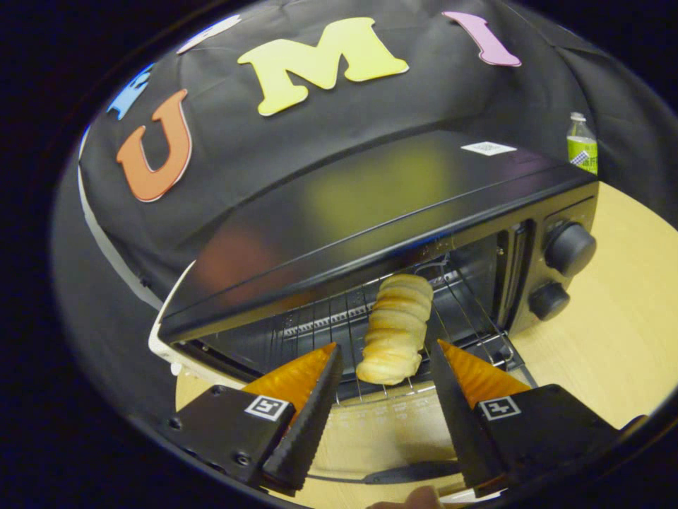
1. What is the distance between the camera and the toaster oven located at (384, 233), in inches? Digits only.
3.5
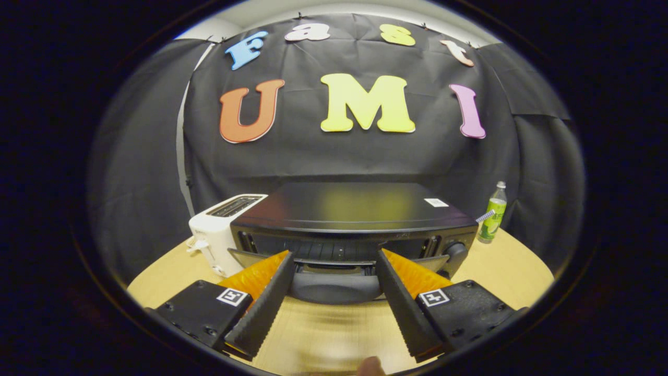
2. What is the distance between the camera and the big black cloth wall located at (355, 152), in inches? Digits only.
21.7
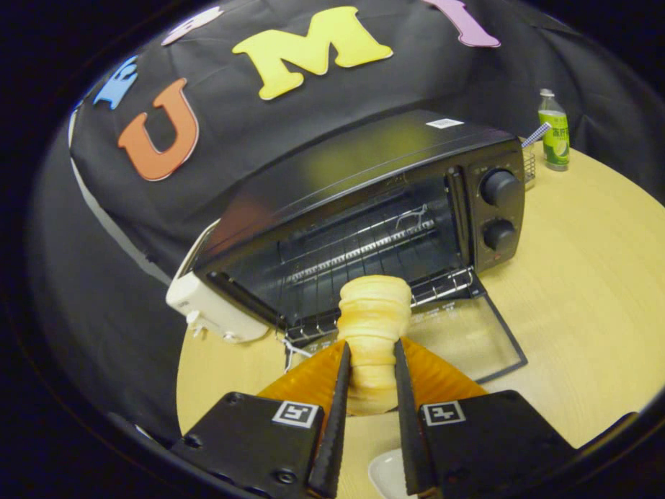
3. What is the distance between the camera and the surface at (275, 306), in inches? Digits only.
10.8
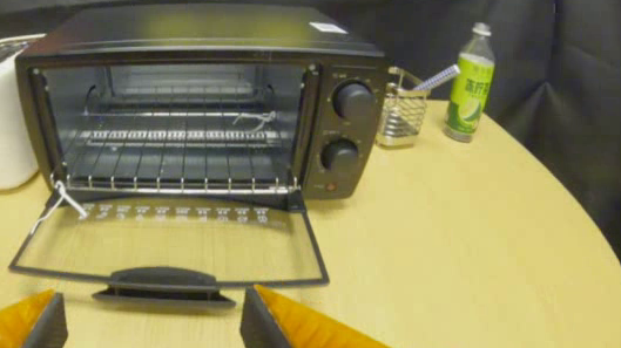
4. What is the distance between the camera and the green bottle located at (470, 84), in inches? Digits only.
21.5
